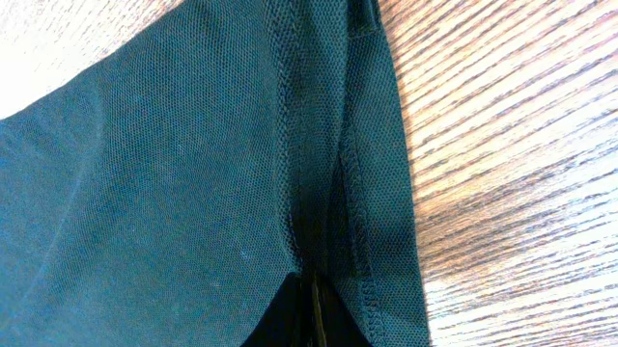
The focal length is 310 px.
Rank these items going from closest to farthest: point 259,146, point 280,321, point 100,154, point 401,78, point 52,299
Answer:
point 280,321, point 401,78, point 259,146, point 100,154, point 52,299

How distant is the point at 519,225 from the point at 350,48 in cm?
6.6

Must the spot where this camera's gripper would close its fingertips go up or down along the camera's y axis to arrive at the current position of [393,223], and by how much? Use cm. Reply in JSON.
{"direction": "up", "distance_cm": 1.9}

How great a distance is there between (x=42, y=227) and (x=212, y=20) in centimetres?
14.8

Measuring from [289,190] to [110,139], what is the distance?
7.9cm

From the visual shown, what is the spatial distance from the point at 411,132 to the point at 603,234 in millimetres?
51

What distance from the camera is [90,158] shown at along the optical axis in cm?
13.4

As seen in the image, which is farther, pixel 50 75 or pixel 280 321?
pixel 50 75

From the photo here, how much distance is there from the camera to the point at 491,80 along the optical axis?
0.077 meters

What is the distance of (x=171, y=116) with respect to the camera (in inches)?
4.51

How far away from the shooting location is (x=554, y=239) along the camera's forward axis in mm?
79

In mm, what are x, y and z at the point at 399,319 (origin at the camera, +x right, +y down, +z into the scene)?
(30, 47, 100)

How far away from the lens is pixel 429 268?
0.304 feet

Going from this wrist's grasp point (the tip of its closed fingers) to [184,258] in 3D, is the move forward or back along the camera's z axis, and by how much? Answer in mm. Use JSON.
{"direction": "forward", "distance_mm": 33}

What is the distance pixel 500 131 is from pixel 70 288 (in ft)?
0.653

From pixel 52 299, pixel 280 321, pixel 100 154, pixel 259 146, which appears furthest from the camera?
pixel 52 299

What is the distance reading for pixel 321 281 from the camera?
8.3cm

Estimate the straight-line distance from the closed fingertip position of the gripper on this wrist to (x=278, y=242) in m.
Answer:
0.021

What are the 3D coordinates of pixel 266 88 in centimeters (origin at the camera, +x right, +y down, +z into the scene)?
(-1.3, -2.7, 9.9)

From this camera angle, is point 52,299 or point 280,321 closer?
point 280,321

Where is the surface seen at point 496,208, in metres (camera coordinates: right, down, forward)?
(0.051, 0.010, 0.083)

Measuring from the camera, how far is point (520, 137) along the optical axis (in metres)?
0.077

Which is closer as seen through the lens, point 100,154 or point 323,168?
point 323,168

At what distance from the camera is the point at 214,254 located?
4.81 inches

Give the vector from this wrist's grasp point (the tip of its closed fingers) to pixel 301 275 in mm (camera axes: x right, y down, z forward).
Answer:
(-1, 0, 10)

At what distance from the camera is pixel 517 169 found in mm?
79

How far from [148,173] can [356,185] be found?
8.3cm
